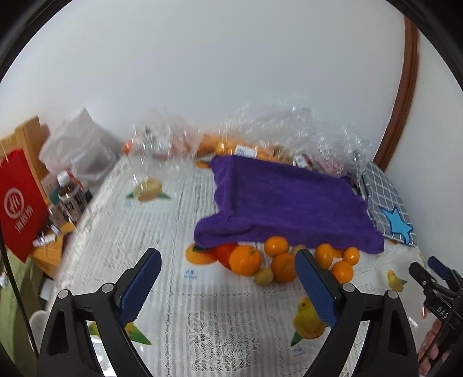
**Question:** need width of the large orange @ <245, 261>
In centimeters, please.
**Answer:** About 4.0 centimeters

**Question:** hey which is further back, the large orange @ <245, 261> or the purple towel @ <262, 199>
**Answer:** The purple towel

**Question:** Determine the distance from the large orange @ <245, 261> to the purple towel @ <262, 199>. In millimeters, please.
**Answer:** About 163 millimeters

